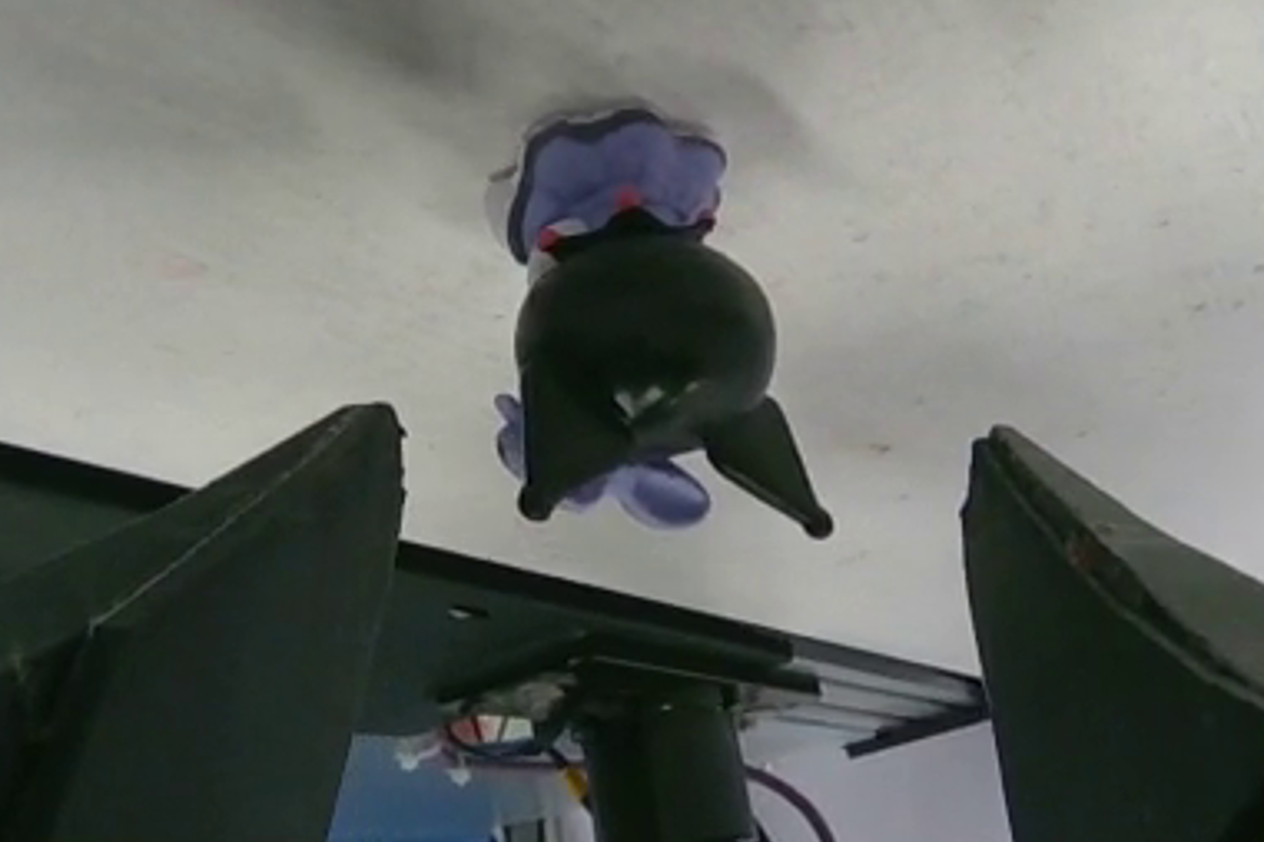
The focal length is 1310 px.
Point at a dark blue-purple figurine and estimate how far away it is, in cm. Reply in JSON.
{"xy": [641, 343], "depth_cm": 16.1}
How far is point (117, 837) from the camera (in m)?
0.08
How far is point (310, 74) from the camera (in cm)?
16.3
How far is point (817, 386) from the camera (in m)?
0.28
